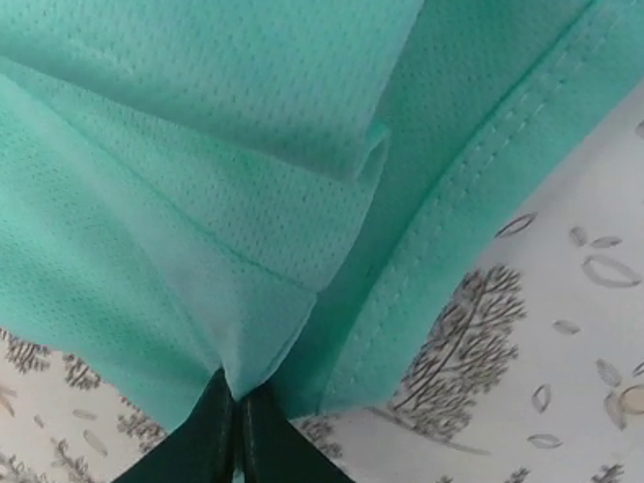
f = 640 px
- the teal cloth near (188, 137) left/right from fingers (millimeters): left: 9
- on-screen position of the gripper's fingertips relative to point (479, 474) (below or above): above
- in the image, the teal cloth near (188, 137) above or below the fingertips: above
